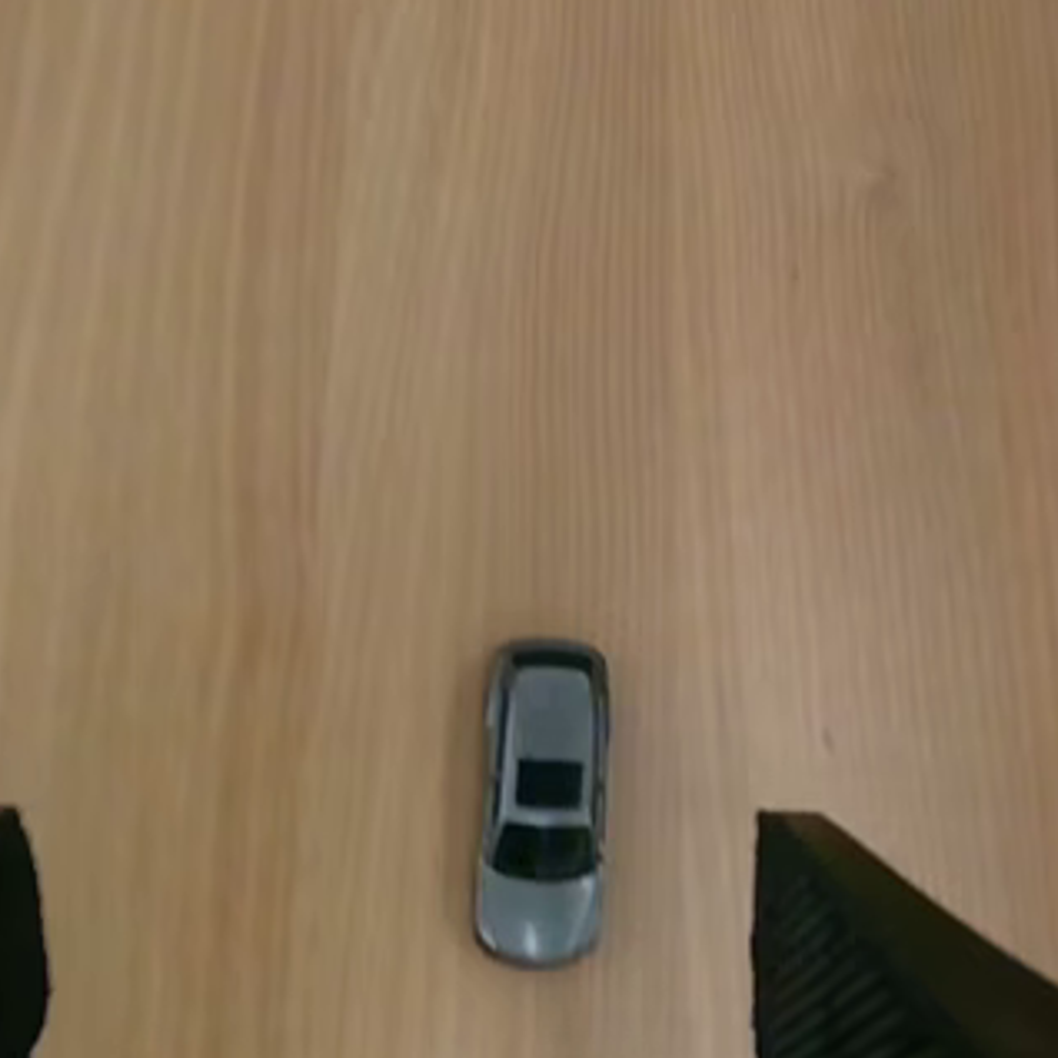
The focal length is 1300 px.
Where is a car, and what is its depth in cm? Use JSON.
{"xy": [547, 706], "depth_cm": 26.8}
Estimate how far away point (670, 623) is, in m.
0.30
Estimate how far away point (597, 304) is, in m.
0.32
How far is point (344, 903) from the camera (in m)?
0.27
